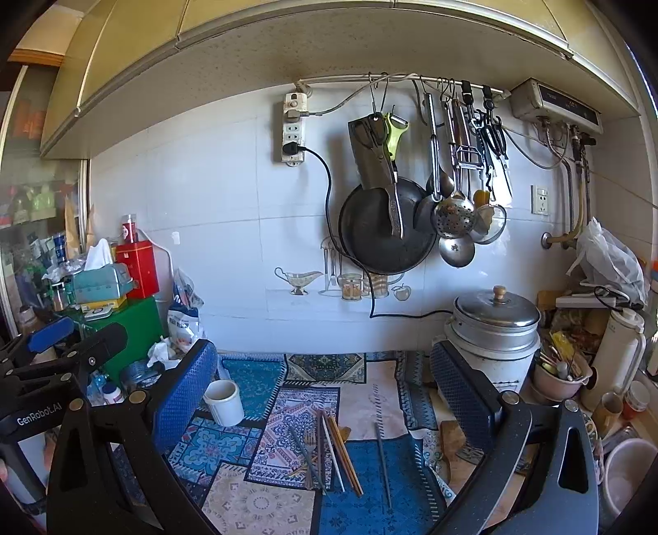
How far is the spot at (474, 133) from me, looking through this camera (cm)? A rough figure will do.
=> 45 cm
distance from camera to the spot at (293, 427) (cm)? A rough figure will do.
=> 52 cm
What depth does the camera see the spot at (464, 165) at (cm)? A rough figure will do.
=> 45 cm
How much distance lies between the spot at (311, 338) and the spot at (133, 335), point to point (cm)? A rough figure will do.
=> 57 cm
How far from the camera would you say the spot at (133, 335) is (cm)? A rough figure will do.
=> 62 cm
